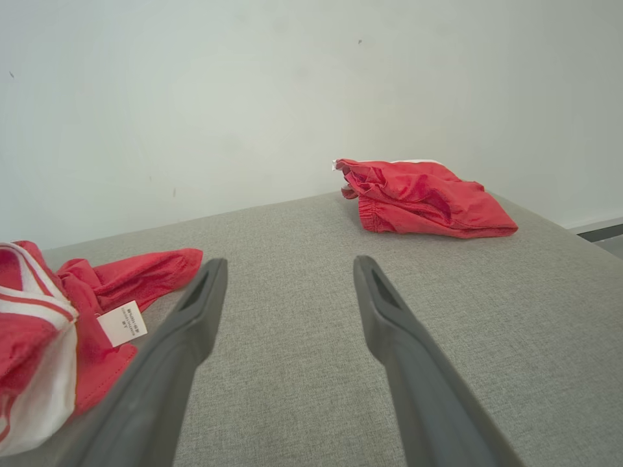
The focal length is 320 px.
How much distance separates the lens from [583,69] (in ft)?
2.140

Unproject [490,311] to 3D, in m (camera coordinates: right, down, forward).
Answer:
(0.136, 0.059, 0.237)

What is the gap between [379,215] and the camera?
324mm

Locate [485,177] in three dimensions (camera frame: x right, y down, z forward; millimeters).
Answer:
(385, -124, 714)

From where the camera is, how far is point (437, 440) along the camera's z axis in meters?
0.055

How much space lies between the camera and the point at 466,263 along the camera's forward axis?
0.289 metres

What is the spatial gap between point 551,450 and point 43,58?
2.502ft

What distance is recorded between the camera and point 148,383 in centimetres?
6.1

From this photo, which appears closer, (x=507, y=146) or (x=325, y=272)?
(x=325, y=272)

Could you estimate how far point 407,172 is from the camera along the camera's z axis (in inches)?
12.92

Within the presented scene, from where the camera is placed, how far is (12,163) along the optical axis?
1.772ft

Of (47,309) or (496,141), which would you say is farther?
(496,141)

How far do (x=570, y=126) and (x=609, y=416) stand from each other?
74.7cm

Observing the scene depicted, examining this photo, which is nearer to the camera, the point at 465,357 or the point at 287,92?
the point at 465,357

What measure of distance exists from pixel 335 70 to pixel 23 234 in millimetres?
672

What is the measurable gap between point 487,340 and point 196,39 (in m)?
0.589

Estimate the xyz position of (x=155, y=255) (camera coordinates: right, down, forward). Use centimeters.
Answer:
(-13.6, 1.9, 26.9)

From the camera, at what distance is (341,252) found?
12.65 inches

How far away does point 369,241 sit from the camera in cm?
33.7

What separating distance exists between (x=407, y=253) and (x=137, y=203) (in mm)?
531

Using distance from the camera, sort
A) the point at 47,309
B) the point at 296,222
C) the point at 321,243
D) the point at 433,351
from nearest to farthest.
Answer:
1. the point at 433,351
2. the point at 47,309
3. the point at 321,243
4. the point at 296,222

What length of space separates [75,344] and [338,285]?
19.9cm

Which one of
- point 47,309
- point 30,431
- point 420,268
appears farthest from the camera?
point 420,268
